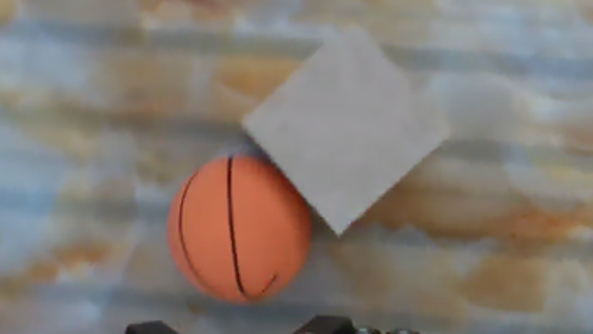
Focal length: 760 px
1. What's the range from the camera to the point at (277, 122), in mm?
297 mm.
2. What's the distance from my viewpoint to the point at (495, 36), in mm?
355 mm.
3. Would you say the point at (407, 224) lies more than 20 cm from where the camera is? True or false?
True.
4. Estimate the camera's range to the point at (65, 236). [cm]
35.9 cm.
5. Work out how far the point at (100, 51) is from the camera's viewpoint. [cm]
35.8 cm.
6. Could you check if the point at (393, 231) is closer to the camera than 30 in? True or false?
True.
